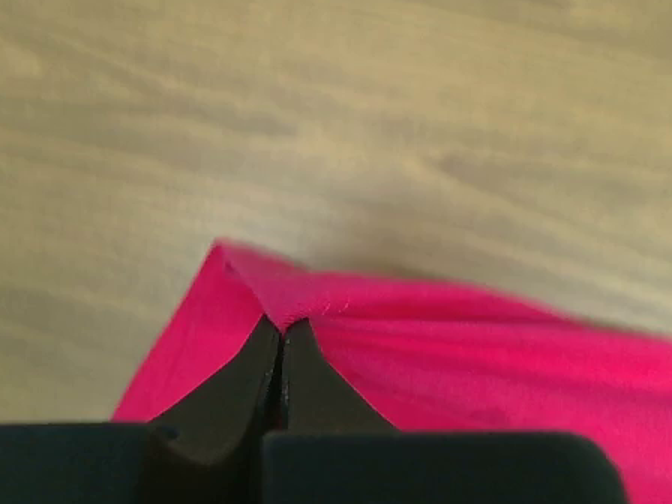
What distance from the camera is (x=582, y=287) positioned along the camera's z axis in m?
0.222

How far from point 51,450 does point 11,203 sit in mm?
225

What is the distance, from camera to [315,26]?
227 millimetres

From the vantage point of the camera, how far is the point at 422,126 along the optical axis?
0.225m

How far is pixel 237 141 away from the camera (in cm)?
22.6

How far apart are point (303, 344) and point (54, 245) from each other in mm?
151

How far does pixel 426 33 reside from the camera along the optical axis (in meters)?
0.227

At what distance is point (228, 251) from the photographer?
0.223 meters

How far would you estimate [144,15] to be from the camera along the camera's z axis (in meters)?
0.228

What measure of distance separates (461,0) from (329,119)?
0.068 metres

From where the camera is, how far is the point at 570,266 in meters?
0.222

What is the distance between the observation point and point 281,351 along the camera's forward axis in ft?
0.368

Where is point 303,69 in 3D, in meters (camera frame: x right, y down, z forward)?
(-0.013, -0.070, 0.226)

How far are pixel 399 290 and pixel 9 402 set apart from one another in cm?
15.8

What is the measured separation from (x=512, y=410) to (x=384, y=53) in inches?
5.69

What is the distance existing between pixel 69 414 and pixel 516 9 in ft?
0.762

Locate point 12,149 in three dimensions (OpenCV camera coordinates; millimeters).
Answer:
(-129, -41, 226)

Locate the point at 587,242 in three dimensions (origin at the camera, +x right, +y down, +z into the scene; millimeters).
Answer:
(93, -4, 222)
